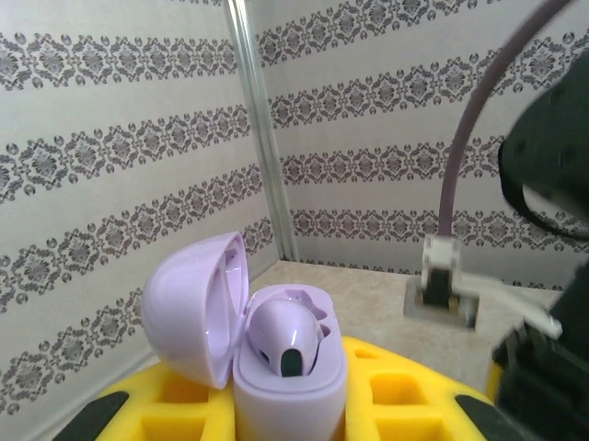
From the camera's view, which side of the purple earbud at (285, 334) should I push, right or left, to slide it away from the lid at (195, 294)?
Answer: left
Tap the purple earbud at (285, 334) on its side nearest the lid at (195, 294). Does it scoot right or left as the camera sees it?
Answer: right
